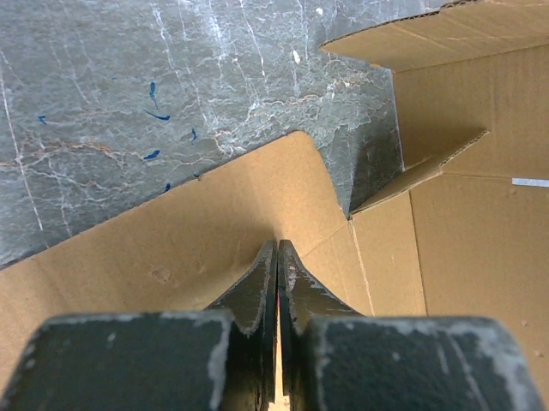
i need the depth for the spot at (90, 37)
Use cm. Roughly is fine. Write numbers in words.
Ten centimetres
i need the depth for the spot at (292, 65)
Use cm. Roughly is fine. Write numbers in words.
Fifteen centimetres
i need the depth for the spot at (184, 140)
Use cm. Roughly is fine. Write numbers in words.
Twelve centimetres
i need the depth for the spot at (375, 56)
Use cm. Roughly is fine. Write numbers in words.
Seventeen centimetres
i need the depth for the spot at (390, 152)
Use cm. Roughly is fine. Write numbers in words.
Twenty centimetres
i need the depth for the spot at (258, 32)
Use cm. Roughly is fine. Write numbers in words.
Fourteen centimetres
From where this photo was taken, how far away is the spot at (215, 200), in cm? Roughly is fine. Write numbers in words.
Thirteen centimetres
Using depth, how far is the spot at (215, 200) from the spot at (292, 65), in cm? Roughly is fine. Write numbers in words.
Seven centimetres
